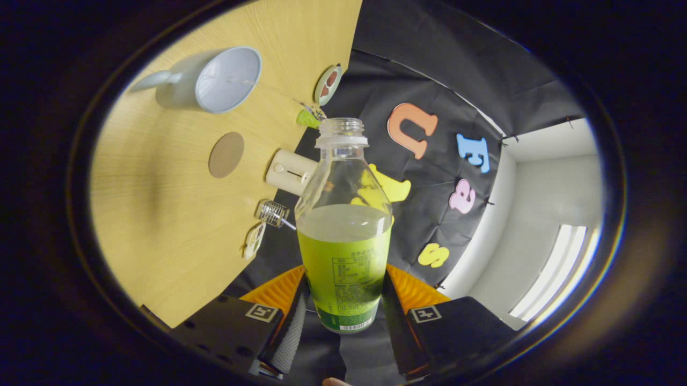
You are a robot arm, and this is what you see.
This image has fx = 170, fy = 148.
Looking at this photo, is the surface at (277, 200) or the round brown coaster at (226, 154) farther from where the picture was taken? surface at (277, 200)
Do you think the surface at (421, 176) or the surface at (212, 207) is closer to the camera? surface at (212, 207)
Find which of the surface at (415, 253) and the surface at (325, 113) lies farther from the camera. surface at (415, 253)
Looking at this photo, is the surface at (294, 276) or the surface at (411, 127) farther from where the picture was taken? surface at (411, 127)
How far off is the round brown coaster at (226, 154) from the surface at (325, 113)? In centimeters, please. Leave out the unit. 58.7
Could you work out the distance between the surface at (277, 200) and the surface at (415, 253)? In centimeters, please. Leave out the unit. 88.1
